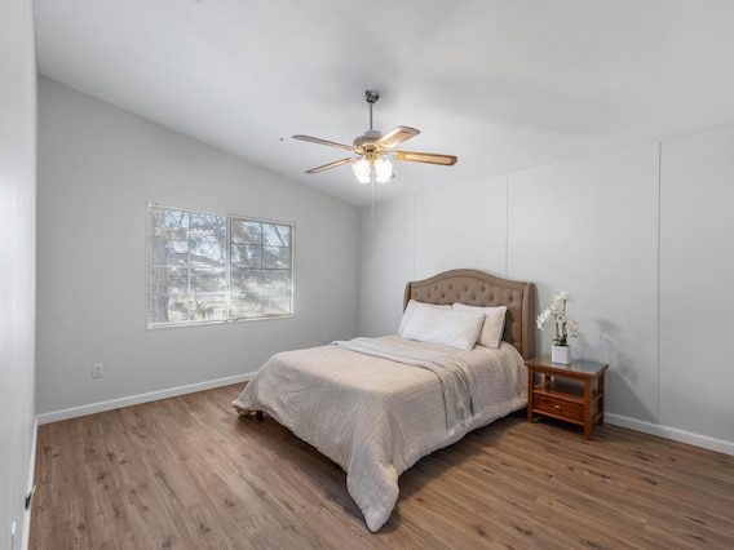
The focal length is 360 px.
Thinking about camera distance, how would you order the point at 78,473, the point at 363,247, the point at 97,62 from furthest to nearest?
the point at 363,247 → the point at 97,62 → the point at 78,473

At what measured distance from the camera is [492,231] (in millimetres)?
3805

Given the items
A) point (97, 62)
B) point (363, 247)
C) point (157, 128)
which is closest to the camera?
point (97, 62)

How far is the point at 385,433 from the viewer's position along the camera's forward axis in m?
2.11

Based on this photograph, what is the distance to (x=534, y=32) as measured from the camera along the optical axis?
1.89 meters

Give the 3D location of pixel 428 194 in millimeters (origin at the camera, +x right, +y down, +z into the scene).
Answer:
(789, -1018, 4460)

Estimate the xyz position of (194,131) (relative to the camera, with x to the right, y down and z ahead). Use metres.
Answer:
(-1.80, -1.52, 3.84)

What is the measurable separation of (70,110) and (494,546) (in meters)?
4.62

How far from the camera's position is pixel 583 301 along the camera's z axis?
124 inches

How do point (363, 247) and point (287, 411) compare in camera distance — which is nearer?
point (287, 411)

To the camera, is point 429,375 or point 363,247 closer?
point 429,375

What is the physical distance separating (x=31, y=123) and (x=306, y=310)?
332cm

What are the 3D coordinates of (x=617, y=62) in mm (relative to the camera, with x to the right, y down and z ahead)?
(1464, -1240, 2010)

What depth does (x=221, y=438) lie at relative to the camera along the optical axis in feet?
9.47

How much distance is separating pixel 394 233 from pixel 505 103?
99.2 inches

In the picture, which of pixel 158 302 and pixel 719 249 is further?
pixel 158 302

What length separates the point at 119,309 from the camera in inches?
141

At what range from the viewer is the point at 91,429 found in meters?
3.08

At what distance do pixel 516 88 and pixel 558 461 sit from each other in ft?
8.50

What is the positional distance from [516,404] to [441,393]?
3.48 feet

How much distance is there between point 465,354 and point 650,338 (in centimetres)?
147

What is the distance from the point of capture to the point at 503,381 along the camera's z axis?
3093 mm

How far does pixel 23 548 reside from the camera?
5.62 ft
